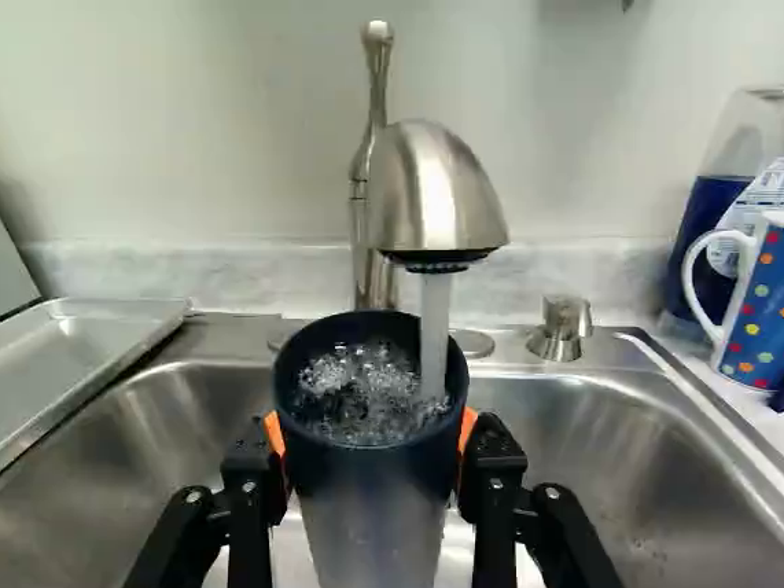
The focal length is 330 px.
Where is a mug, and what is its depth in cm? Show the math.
Pixel: (739, 356)
Endpoints: (738, 231), (738, 382)
Size in the image = 382 - 231 = 151 px
Actual size: about 13.8 cm
Distance from the camera = focal length * actual size / size in the image = 330 * 13.8 / 151 = 30.2 cm
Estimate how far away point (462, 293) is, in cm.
42.2
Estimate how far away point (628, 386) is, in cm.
30.3
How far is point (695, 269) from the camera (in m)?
0.313
